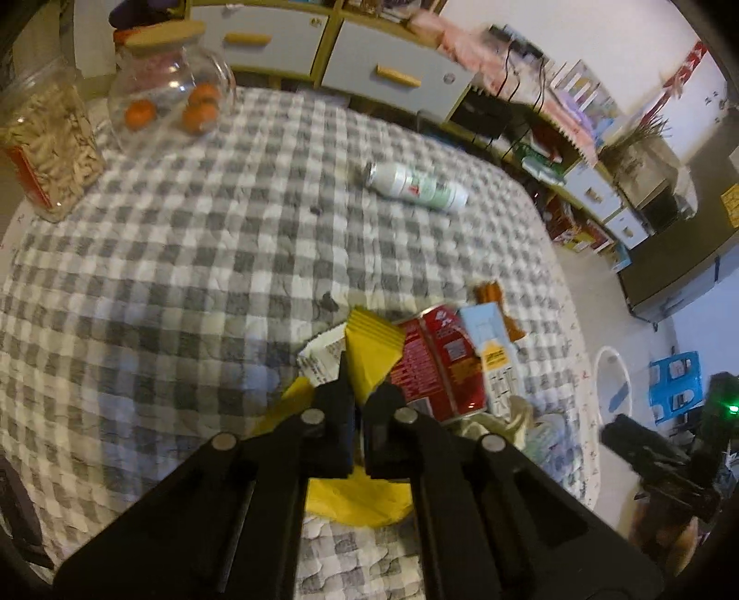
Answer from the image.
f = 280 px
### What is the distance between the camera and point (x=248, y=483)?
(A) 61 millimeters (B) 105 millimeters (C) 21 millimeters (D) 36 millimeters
A

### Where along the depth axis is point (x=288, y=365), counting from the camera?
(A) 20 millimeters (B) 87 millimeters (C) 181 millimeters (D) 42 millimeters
C

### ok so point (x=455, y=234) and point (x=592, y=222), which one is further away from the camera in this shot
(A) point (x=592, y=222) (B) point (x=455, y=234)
A

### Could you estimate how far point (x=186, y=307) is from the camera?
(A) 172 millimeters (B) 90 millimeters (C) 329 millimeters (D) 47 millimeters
A

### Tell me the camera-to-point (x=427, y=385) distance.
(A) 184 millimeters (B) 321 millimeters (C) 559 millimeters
A

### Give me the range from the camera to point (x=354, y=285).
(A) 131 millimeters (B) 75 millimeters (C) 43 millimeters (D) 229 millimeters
D

